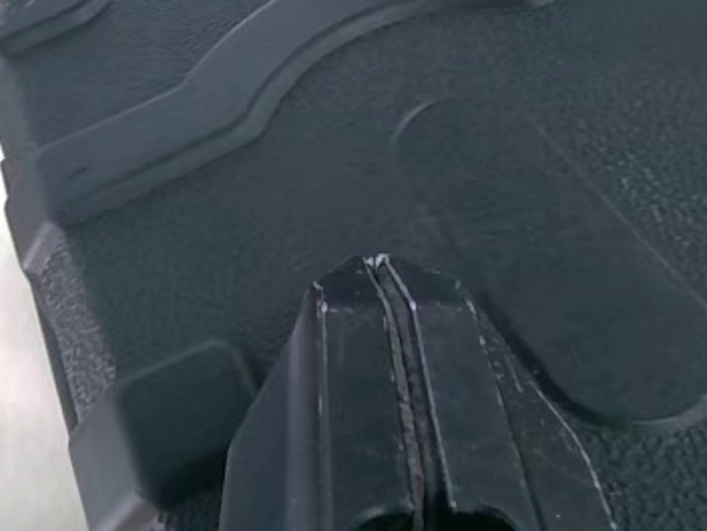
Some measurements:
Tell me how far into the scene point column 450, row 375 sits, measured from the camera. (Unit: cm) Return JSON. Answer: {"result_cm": 7.1}
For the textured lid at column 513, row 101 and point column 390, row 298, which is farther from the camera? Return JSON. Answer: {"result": "textured lid at column 513, row 101"}
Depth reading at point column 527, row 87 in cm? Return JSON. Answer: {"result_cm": 11.8}
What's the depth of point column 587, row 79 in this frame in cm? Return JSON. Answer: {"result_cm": 11.8}
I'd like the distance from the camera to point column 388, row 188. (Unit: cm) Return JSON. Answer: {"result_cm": 11.0}
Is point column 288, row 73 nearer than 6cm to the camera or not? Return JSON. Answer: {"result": false}
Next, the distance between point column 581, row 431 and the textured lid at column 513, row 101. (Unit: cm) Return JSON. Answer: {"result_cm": 5.1}
